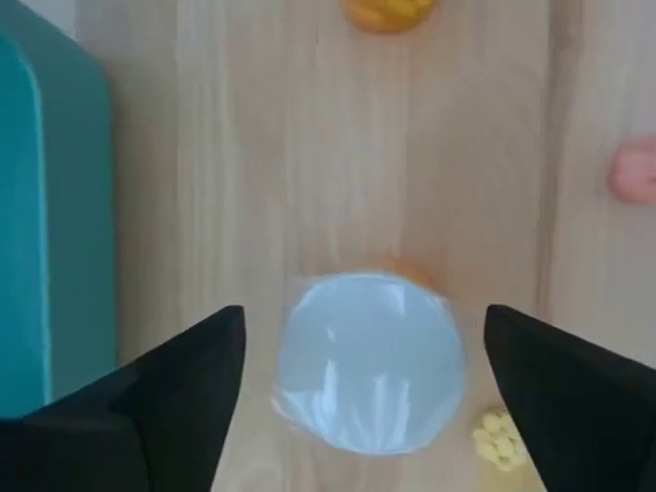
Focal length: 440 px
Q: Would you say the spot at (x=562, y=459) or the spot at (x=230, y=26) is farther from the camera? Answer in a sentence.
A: Looking at the spot at (x=562, y=459) and the spot at (x=230, y=26), the one further back is the spot at (x=230, y=26).
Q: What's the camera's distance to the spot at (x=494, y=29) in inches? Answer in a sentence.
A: The spot at (x=494, y=29) appears at a camera distance of 6.0 inches.
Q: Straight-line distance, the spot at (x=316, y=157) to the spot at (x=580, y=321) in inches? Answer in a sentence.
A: The straight-line distance between the spot at (x=316, y=157) and the spot at (x=580, y=321) is 4.4 inches.
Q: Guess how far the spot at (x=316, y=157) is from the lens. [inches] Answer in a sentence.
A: From the viewpoint of this photo, the spot at (x=316, y=157) is 6.6 inches away.
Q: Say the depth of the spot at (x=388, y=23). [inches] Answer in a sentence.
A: The distance between the lens and the spot at (x=388, y=23) is 6.2 inches.
